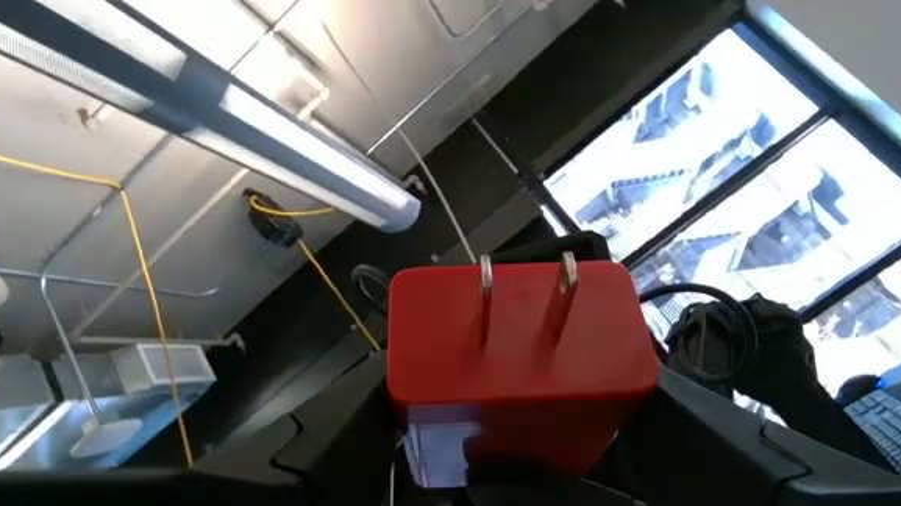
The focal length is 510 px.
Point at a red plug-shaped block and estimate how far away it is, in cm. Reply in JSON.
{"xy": [523, 359], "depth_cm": 8.8}
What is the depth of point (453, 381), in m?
0.09
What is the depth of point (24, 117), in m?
1.89
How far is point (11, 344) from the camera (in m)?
2.65
